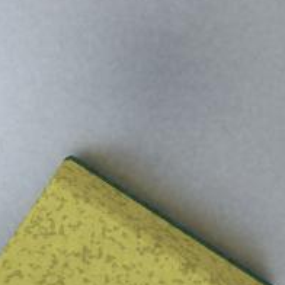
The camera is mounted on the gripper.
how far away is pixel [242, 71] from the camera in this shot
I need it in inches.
The camera is 10in from pixel [242, 71].
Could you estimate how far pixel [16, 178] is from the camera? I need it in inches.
Close to 11in.
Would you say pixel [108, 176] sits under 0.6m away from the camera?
Yep.
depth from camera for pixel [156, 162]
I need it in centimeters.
Its depth is about 27cm.
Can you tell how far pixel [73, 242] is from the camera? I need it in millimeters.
Around 239mm.
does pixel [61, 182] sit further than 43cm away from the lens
Nope.
